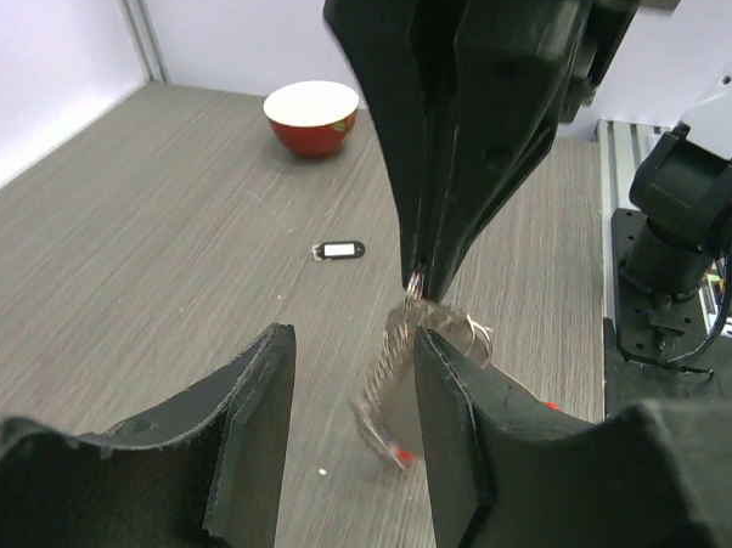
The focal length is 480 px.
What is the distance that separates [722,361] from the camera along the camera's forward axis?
0.387 metres

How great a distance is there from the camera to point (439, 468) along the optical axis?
4.09 inches

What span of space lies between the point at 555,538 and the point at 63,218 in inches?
24.30

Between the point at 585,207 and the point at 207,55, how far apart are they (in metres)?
0.627

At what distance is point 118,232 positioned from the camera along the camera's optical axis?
519 mm

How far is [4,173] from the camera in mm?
606

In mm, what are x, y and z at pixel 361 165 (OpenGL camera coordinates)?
(-5, 135, -599)

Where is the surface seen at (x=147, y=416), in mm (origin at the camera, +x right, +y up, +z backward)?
(-37, -24, -81)

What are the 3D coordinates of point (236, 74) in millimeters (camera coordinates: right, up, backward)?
(-213, 328, -782)

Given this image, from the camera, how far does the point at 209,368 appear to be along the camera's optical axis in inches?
15.59

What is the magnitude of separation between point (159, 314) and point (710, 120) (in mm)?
468

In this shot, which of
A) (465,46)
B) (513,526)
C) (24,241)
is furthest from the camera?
(24,241)

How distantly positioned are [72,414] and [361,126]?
1.604ft

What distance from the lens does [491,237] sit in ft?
1.651

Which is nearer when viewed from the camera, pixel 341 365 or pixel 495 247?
pixel 341 365

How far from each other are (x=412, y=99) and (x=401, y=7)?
0.083 feet

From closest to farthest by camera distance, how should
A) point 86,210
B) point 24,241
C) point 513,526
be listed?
1. point 513,526
2. point 24,241
3. point 86,210

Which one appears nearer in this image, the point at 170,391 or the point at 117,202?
the point at 170,391

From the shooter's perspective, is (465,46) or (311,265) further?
(311,265)

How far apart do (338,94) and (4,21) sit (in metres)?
0.417

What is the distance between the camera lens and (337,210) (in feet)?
1.763

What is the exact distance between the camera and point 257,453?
9.3cm

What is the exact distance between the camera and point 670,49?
23.16 inches
